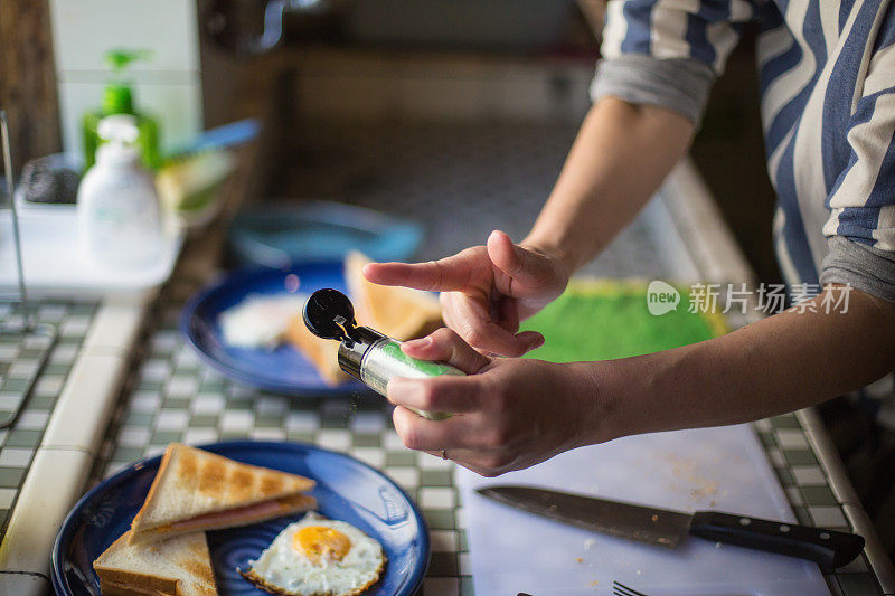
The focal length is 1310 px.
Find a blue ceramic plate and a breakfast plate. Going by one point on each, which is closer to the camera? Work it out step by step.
Blue ceramic plate: at (248, 541), depth ~ 88.5 cm
Breakfast plate: at (261, 360), depth ~ 110.5 cm
Depths: 88.5 < 110.5
Answer: blue ceramic plate
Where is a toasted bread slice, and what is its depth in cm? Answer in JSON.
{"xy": [214, 494], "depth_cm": 88.7}
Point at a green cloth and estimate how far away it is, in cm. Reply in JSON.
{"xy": [615, 323], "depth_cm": 118.5}
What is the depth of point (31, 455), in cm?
94.1
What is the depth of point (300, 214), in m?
1.459
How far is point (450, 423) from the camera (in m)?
0.742
